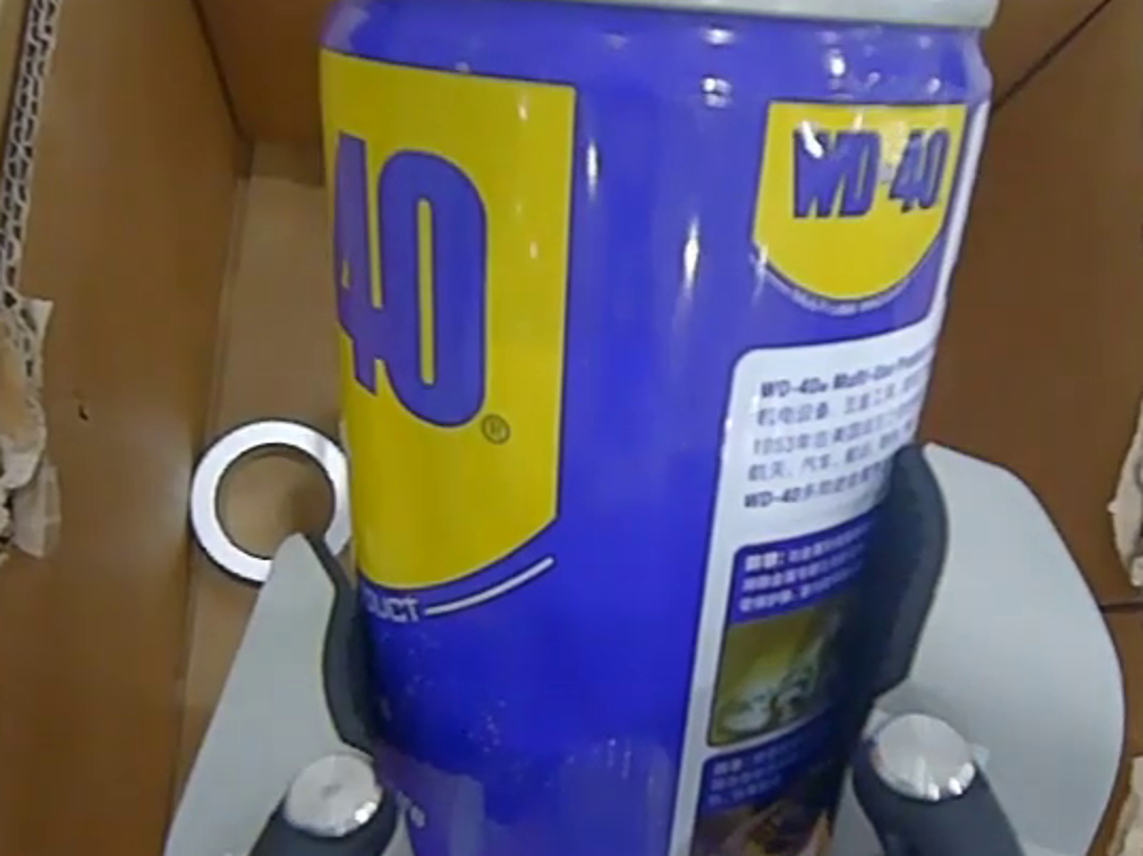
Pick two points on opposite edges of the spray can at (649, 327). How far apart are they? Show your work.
Actual size ≈ 5.9 cm
Endpoints: (339, 327), (941, 327)
Size in the image = 941 − 339 = 602 px
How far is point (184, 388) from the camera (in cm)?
28.9
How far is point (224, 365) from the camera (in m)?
0.322
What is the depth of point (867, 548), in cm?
10.7
